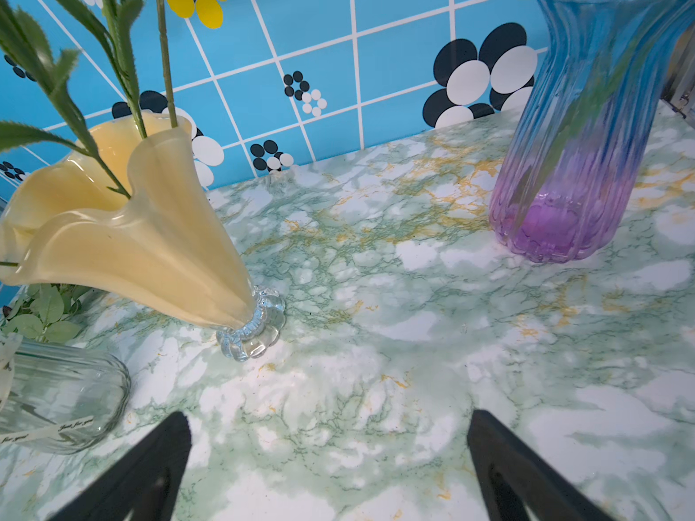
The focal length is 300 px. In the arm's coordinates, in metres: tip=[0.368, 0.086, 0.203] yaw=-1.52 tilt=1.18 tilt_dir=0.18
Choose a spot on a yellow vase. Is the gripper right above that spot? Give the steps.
Yellow vase: pixel (150, 249)
Where the gripper would land: (394, 485)
Gap right in the picture ≈ -0.121 m
Gap up in the picture ≈ 0.107 m
Picture right, in the arm's axes = (cos(yaw), sin(yaw)) = (cos(-1.52), sin(-1.52)) = (0.051, -0.999)
Picture up, in the arm's axes = (-sin(yaw), cos(yaw)) = (0.999, 0.051)
Move = gap right × picture right + gap up × picture up = -0.121 × (0.051, -0.999) + 0.107 × (0.999, 0.051) = (0.101, 0.126) m
New position = tip + move = (0.368, 0.086) + (0.101, 0.126) = (0.469, 0.212) m
Length of the move = √(0.101² + 0.126²) = 0.161 m
Lined up (within 0.02 m)? 0.161 ≥ 0.02, so no
